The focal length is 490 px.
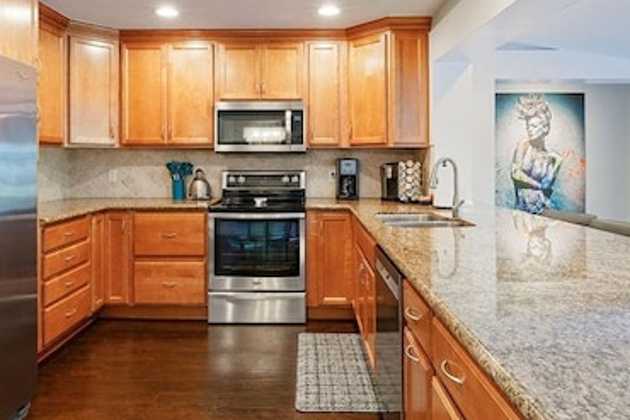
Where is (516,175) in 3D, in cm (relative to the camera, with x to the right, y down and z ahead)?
(235, -43, 583)

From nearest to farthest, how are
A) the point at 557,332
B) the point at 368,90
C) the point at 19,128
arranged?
the point at 557,332 < the point at 19,128 < the point at 368,90

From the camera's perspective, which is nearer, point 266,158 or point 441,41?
point 441,41

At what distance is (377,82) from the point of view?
12.3ft

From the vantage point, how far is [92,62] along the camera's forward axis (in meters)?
3.66

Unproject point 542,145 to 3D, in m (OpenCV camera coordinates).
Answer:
(2.66, -0.79, 5.82)

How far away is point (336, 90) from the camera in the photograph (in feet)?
12.8

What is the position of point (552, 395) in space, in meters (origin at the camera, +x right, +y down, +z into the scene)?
(0.35, 0.27, 0.77)

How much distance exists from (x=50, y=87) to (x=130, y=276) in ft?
4.93

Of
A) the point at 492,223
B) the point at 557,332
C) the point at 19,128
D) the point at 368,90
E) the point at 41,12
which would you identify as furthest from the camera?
the point at 368,90

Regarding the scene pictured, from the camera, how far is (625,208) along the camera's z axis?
238 inches

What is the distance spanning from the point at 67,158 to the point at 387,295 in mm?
3319

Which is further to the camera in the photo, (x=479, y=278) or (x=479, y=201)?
(x=479, y=201)

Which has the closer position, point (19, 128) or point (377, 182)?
point (19, 128)

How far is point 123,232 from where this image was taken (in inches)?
144

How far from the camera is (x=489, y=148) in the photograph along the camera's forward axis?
357 centimetres

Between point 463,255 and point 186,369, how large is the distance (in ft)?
6.16

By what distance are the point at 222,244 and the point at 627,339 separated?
9.77 ft

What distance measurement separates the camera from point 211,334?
11.5 ft

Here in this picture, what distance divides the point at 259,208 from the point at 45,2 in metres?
2.06

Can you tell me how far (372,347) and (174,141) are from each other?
7.66ft

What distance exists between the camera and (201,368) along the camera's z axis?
293 cm

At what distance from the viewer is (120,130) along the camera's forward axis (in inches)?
152
